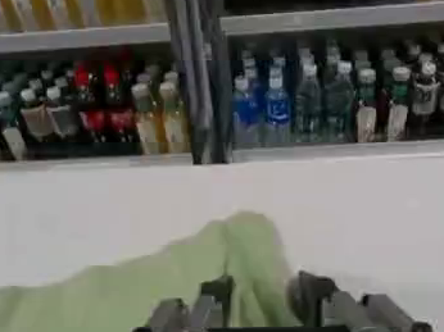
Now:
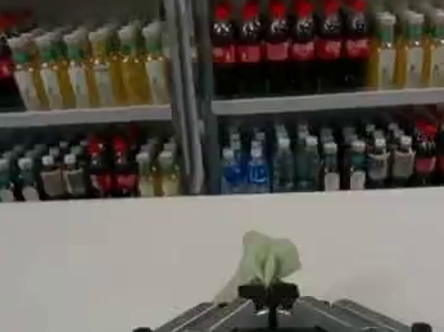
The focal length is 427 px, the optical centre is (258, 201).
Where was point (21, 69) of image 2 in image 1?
out of view
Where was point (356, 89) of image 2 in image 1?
out of view
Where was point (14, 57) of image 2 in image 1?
out of view
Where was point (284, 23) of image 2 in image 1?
out of view
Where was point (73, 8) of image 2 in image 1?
out of view
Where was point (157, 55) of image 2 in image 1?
out of view
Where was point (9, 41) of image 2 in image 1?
out of view
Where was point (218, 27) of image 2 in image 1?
out of view
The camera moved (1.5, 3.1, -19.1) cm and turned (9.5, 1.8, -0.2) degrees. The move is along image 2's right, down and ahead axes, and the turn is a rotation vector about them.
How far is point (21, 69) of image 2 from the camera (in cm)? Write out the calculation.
In image 1: out of view, so can't triangulate
Depth by eye ≈ 115.2 cm
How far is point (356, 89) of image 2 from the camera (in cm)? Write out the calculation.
In image 1: out of view, so can't triangulate
Depth by eye ≈ 118.9 cm
